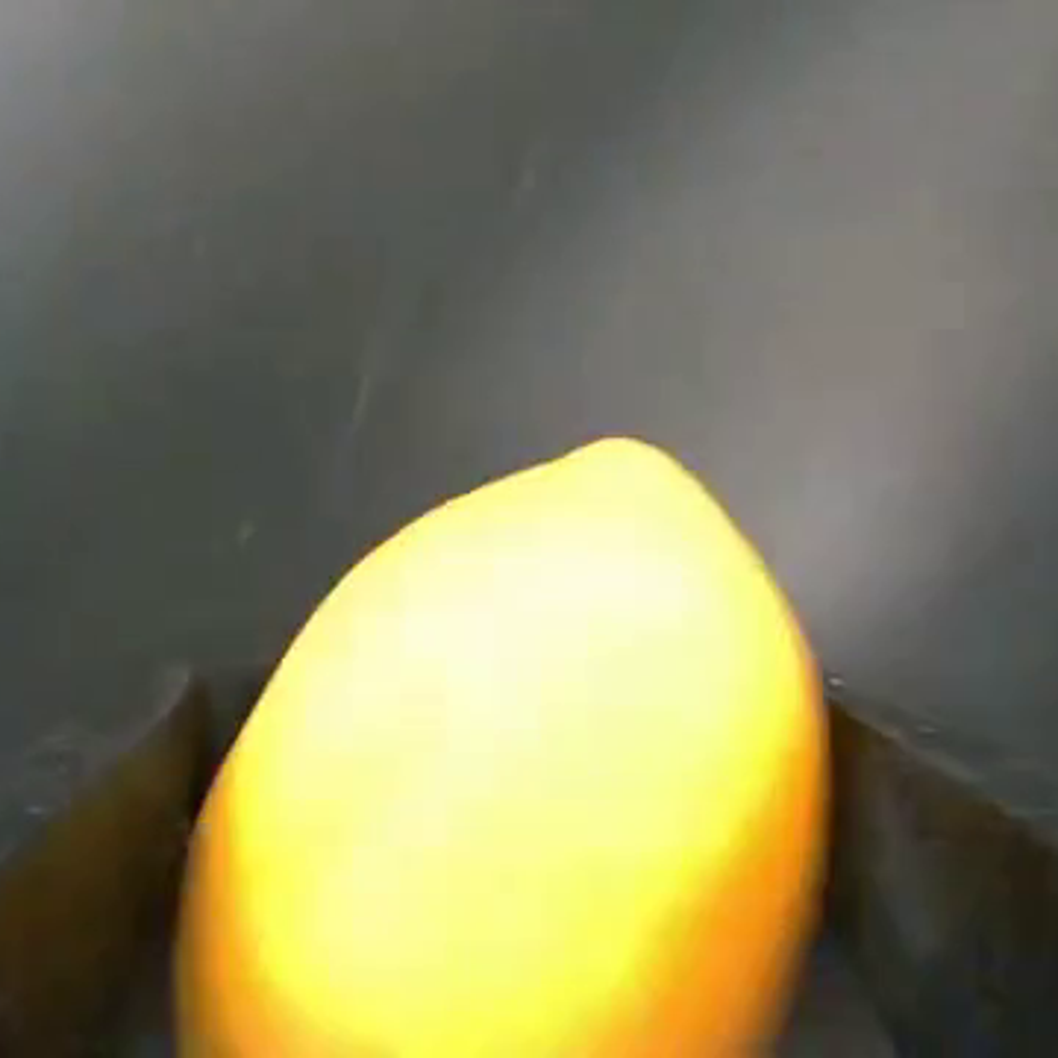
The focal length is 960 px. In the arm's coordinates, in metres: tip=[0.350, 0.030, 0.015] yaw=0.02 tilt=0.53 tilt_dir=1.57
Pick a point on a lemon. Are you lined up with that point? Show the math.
Lemon: at (518, 780)
Spot straight below the gripper: (496, 705)
Gap right in the picture ≈ 0.000 m
Gap up in the picture ≈ -0.007 m
Picture right, in the arm's axes = (cos(yaw), sin(yaw)) = (cos(0.02), sin(0.02)) = (1.000, 0.020)
Picture up, in the arm's axes = (-sin(yaw), cos(yaw)) = (-0.020, 1.000)
Move = gap right * picture right + gap up * picture up = 0.000 * (1.000, 0.020) + (-0.007) * (-0.020, 1.000) = (0.000, -0.007) m
New position = tip + move = (0.350, 0.030) + (0.000, -0.007) = (0.350, 0.023) m
Distance to move = sqrt(0.000^2 + (-0.007)^2) = 0.007 m
Lined up (within 0.02 m)? 0.007 < 0.02, so yes
